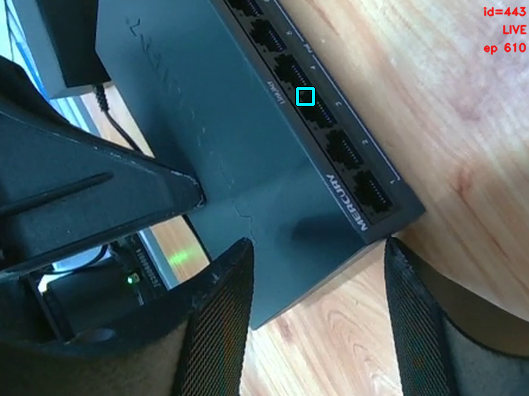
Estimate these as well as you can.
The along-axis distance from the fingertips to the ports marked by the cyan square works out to 0.027 metres.
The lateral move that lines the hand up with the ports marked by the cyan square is 0.004 metres to the left.
